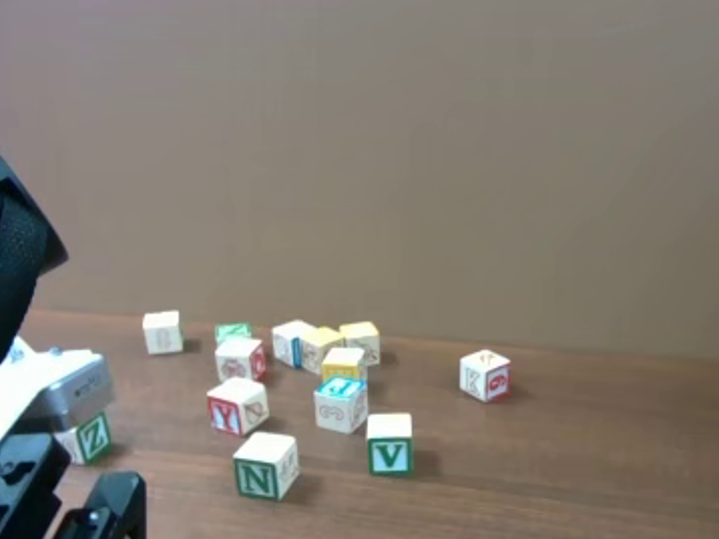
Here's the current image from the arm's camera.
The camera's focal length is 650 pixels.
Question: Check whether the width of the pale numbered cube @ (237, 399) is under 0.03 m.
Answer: No

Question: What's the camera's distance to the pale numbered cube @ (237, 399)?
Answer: 475 mm

